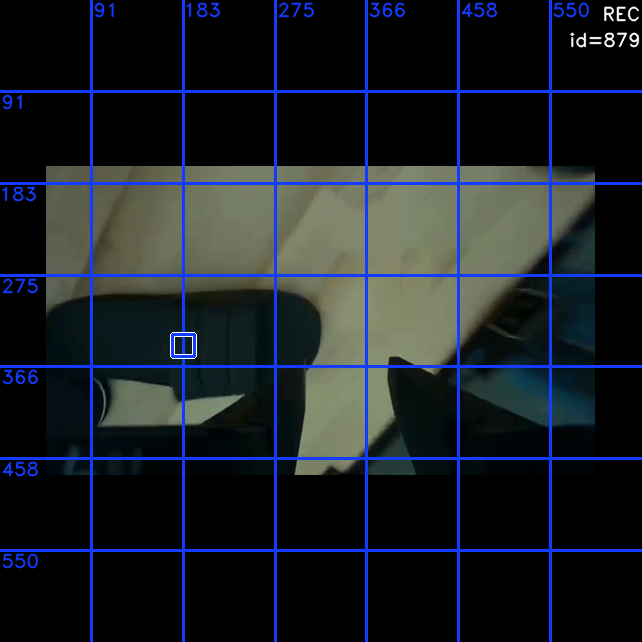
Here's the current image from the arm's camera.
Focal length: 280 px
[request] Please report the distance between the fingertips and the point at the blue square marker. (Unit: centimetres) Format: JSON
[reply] {"answer_cm": 16.2}
